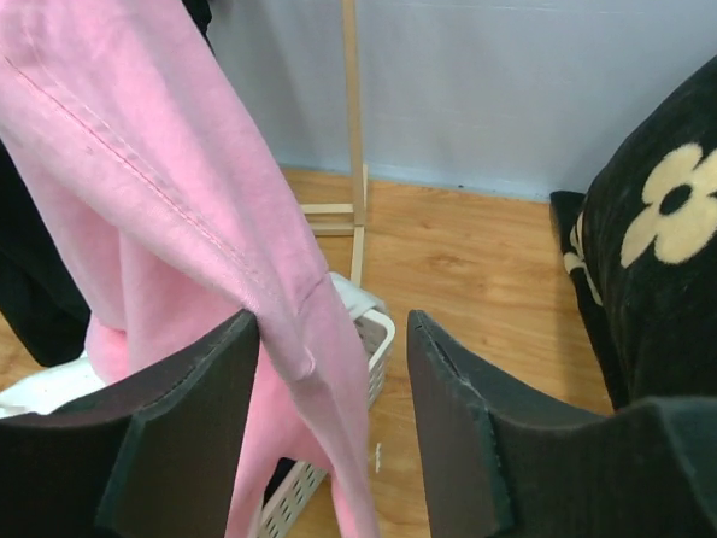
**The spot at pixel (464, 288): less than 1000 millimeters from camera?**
Yes

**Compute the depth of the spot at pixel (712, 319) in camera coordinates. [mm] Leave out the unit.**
254

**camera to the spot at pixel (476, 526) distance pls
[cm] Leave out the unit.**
7.4

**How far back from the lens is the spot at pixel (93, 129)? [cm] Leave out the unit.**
13.2

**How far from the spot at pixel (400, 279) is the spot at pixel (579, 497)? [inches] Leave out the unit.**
20.1

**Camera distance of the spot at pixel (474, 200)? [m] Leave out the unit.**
0.661

